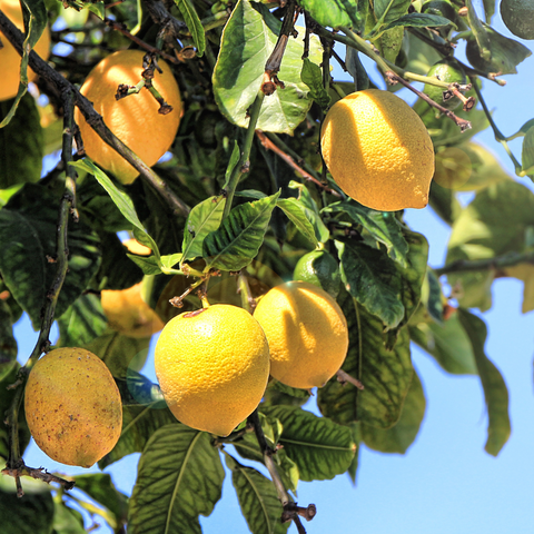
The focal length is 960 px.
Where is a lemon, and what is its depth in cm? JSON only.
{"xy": [213, 367], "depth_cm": 53.4}
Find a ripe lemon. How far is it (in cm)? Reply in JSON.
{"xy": [129, 112], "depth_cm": 65.9}
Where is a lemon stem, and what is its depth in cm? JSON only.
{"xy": [52, 297], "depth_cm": 54.4}
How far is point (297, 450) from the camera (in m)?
0.730
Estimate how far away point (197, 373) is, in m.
0.537
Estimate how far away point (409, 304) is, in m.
0.707
